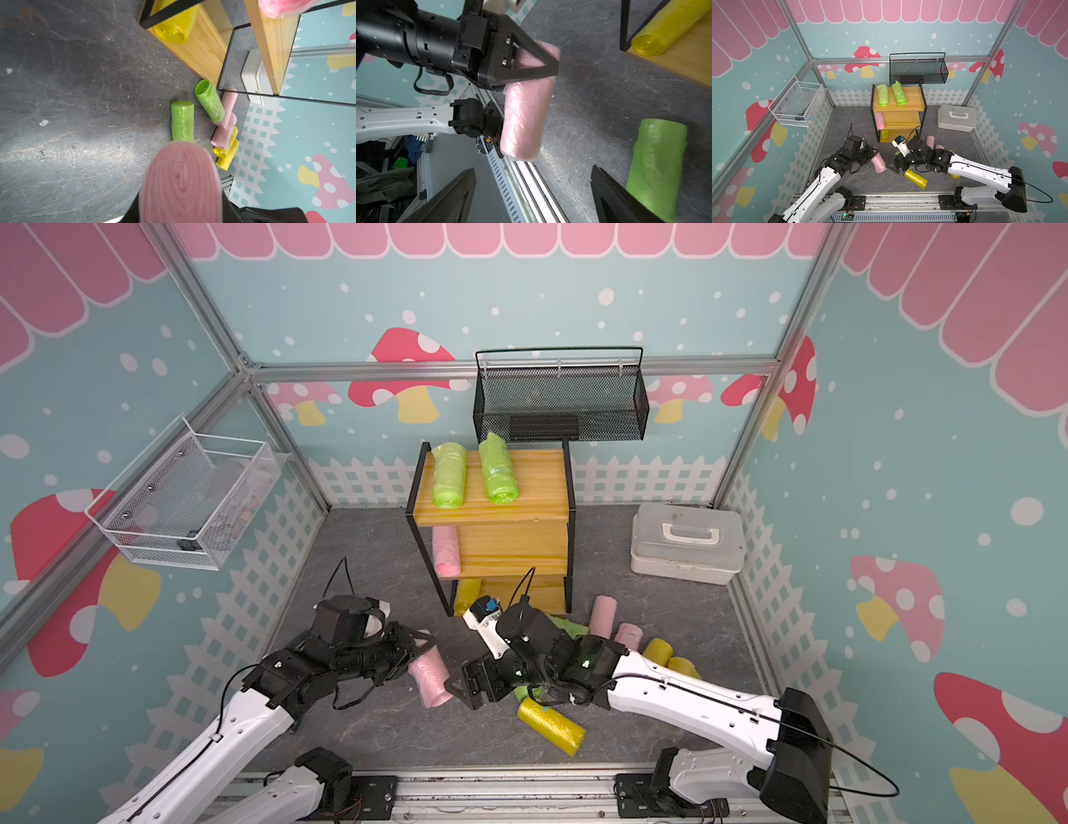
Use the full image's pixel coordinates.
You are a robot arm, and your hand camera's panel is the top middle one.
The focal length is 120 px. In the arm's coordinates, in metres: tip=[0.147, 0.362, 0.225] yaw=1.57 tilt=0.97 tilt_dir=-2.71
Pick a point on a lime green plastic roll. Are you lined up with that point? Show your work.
Lime green plastic roll: pixel (656, 164)
Where the gripper would land if lowered vertically: (584, 168)
Offset right in the picture: about 0.109 m
Offset up in the picture: about 0.010 m
Picture right, in the arm's axes = (cos(yaw), sin(yaw)) = (cos(1.57), sin(1.57)) = (0.001, 1.000)
Picture up, in the arm's axes = (-sin(yaw), cos(yaw)) = (-1.000, 0.001)
Move = offset right * picture right + offset up * picture up = 0.109 * (0.001, 1.000) + 0.010 * (-1.000, 0.001) = (-0.010, 0.109) m
New position = tip + move = (0.147, 0.362) + (-0.010, 0.109) = (0.137, 0.471) m
Length of the move = sqrt((-0.010)^2 + 0.109^2) = 0.109 m
Lined up (within 0.02 m)? 0.109 >= 0.02, so no
